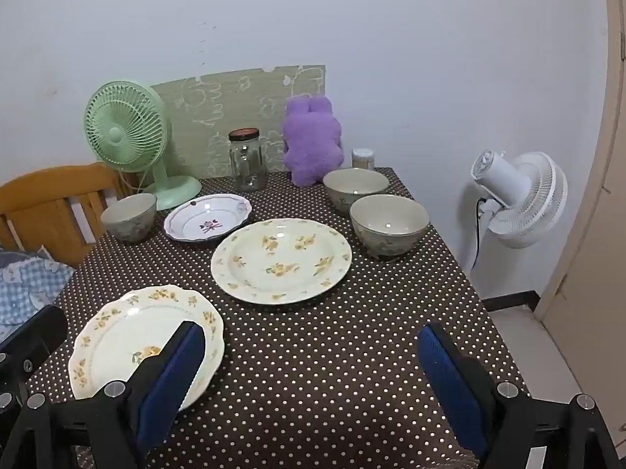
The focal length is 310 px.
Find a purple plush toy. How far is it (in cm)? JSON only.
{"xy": [311, 127], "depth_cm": 66.7}
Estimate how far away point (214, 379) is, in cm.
30.9
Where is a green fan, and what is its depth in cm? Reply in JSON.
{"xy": [126, 123], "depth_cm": 49.7}
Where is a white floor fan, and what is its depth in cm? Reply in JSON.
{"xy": [526, 188], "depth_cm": 64.4}
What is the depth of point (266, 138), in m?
0.761
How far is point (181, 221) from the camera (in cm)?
57.7
